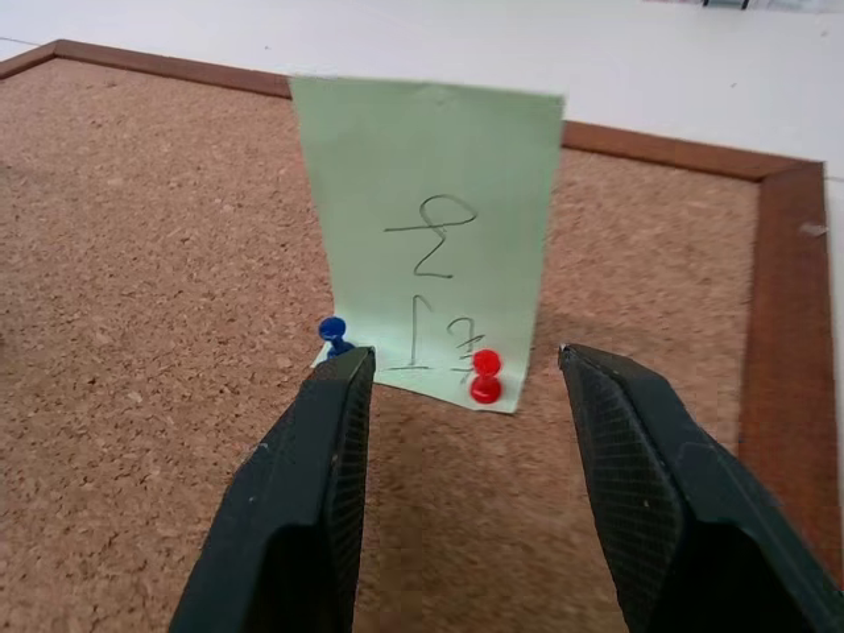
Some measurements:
With the red pushpin near (484, 389) as the goal, is the required motion of the corkboard near (165, 290) to the left or to the right in the image?
1: left 2: right
2

Considering only the vertical axis of the image, is the corkboard near (165, 290) down or up from the pale green note?
1: up 2: down
2

Is the pale green note over 2.7 cm wide?
1: No 2: Yes
2

Taking the blue pushpin near (332, 329) as the reference point, is the red pushpin near (484, 389) to the right or to the left in the picture?
1: right 2: left
1

To bring the pale green note over to the red pushpin near (484, 389), does the robot need to move it down or up in the image?
1: up 2: down
2

How must the blue pushpin near (332, 329) translate in the camera frame (left/right, up/down, forward/back) to arrive where the pale green note near (431, 177) is?
1: left: 2 cm, then up: 3 cm, then back: 2 cm 2: right: 2 cm, then down: 3 cm, then back: 2 cm 3: left: 2 cm, then down: 3 cm, then back: 2 cm 4: right: 2 cm, then up: 3 cm, then back: 2 cm
4

